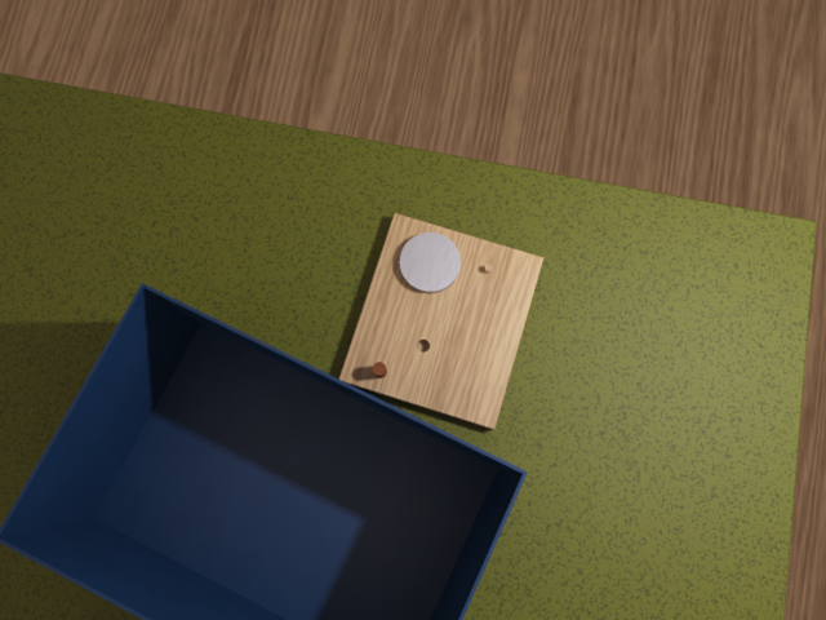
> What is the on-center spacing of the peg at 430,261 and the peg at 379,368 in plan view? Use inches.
3.9
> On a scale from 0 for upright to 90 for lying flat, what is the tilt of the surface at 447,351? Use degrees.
90
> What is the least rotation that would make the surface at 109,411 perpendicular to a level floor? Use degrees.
0
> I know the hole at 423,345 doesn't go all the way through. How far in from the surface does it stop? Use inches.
0.3
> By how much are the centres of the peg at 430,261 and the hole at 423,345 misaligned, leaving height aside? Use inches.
2.7
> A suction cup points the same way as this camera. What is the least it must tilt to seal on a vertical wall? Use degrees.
78
